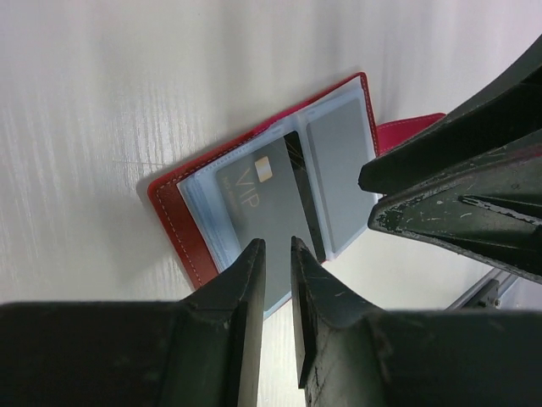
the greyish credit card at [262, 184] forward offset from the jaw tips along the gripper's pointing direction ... 34 mm.
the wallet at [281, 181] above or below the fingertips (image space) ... Above.
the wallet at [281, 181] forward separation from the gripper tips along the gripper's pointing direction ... 41 mm.
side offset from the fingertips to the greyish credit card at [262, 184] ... Left: 8 mm.
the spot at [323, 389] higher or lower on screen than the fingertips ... Lower.
